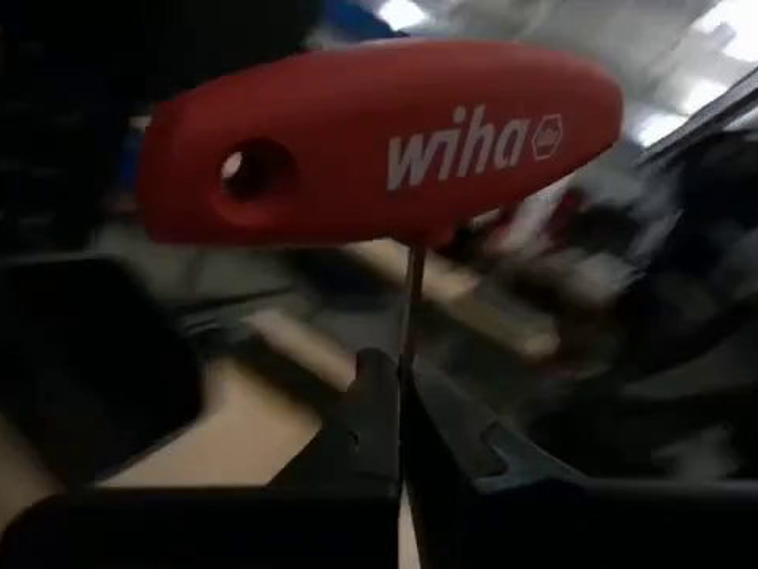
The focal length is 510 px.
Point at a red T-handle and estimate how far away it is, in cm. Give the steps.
Location: (401, 135)
Opposite edges: (372, 45), (386, 234)
Span in pixels = √((386 - 372)² + (234 - 45)²) = 190 px
True span ≈ 2.8 cm
Depth = focal length × true span / span in pixels = 510 × 2.8 / 190 = 7.5 cm
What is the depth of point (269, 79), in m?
0.070
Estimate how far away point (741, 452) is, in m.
0.173
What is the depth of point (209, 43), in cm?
32.5
